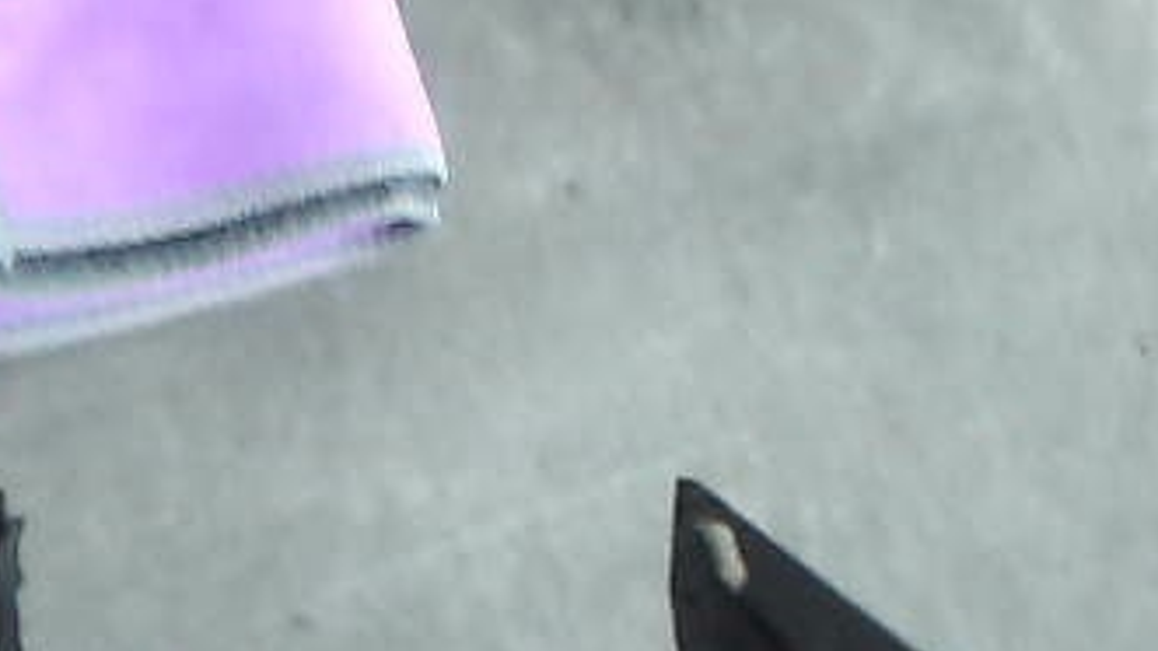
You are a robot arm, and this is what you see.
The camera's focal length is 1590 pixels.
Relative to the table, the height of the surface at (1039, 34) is 0 millimeters.
